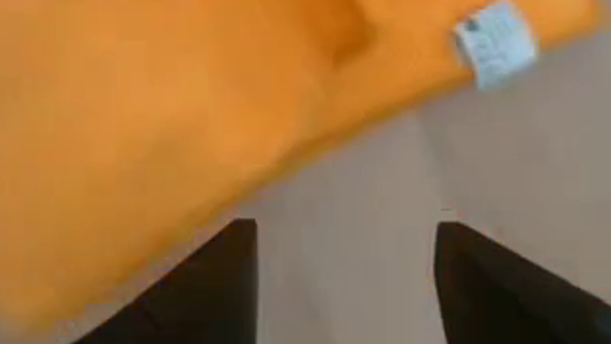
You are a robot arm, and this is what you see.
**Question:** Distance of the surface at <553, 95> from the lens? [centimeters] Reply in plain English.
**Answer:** In this image, the depth of the surface at <553, 95> is roughly 19.8 centimeters.

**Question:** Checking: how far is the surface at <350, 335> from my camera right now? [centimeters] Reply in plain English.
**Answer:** The z-distance from the camera to the surface at <350, 335> is 18.4 centimeters.

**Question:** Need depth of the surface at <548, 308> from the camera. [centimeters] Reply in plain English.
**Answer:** The photo places the surface at <548, 308> at a depth of 7.4 centimeters.

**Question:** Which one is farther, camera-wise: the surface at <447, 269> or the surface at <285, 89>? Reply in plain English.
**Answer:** Comparing the surface at <447, 269> with the surface at <285, 89>, the object at greater depth is the surface at <285, 89>.

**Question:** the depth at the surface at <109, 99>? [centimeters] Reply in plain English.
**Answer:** The distance between the lens and the surface at <109, 99> is 15.3 centimeters.

